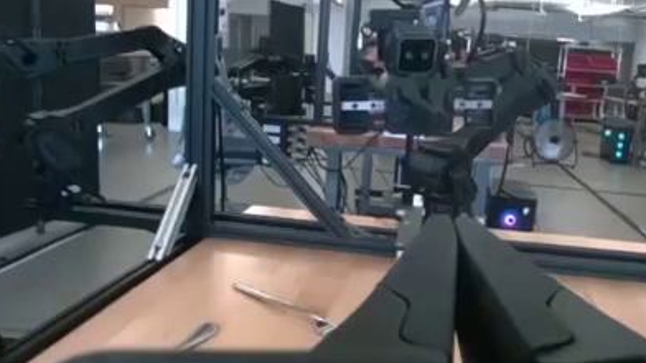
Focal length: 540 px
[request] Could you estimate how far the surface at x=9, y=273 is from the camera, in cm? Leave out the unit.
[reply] 217.4
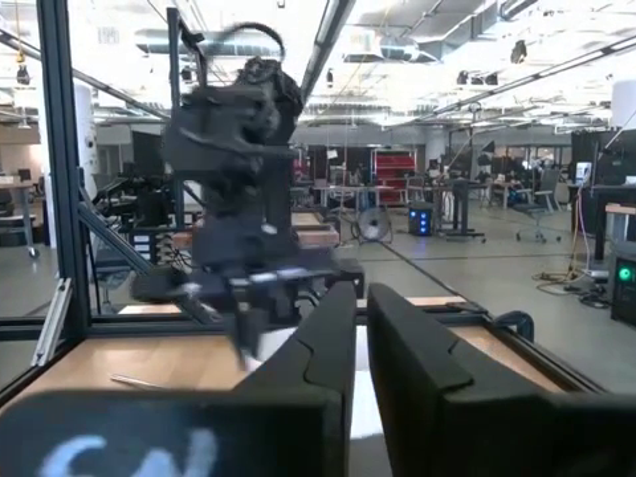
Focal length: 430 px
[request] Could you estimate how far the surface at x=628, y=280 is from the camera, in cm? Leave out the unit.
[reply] 303.5
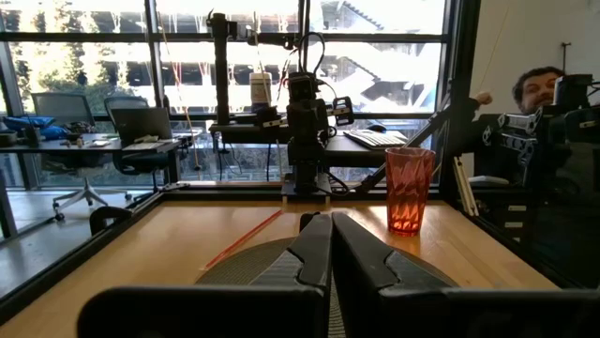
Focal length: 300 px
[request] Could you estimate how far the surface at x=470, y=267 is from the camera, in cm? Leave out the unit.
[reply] 47.8
